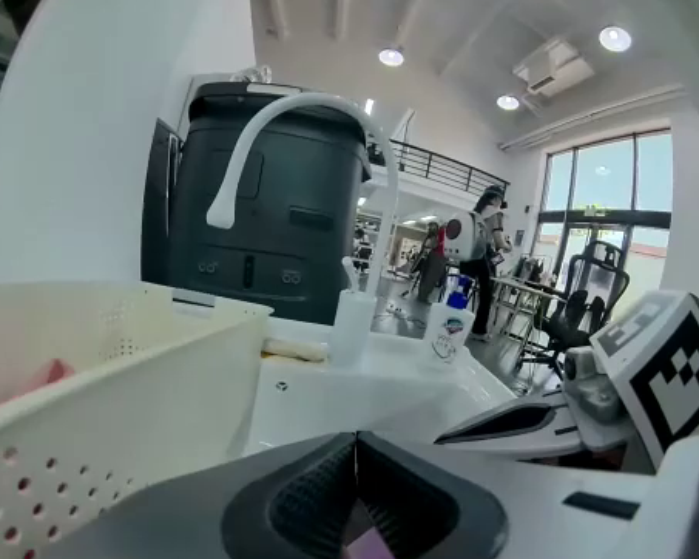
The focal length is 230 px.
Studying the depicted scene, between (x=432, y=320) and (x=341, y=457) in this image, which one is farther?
(x=432, y=320)

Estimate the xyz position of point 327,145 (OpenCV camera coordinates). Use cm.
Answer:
(-5.7, -35.9, 59.3)

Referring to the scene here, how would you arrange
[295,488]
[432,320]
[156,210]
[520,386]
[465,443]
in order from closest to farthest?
[295,488] < [465,443] < [432,320] < [156,210] < [520,386]

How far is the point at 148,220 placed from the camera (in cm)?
71.1

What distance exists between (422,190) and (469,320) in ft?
19.038

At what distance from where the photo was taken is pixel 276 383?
1.018 ft

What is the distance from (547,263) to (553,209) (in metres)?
1.344

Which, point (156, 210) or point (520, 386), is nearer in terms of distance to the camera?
point (156, 210)

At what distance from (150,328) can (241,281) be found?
321 millimetres

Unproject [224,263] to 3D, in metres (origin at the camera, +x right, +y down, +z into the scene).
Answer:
(-0.332, -0.050, 0.584)

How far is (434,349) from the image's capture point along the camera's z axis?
0.369 metres

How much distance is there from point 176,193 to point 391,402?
0.740 metres

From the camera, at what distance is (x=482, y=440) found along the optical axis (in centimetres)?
11.9

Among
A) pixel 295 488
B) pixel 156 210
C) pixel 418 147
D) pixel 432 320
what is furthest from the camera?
pixel 418 147

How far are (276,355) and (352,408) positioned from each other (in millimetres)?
142

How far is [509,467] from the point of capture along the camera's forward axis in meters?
0.053

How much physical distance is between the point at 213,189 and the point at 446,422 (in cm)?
74.0

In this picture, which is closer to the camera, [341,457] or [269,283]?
[341,457]

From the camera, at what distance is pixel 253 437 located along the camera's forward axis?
0.299m

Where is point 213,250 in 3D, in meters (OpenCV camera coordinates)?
(-0.360, -0.084, 0.576)

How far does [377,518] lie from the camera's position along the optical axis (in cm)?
6.9

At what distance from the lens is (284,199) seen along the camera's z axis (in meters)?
0.585

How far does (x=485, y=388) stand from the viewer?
12.67 inches
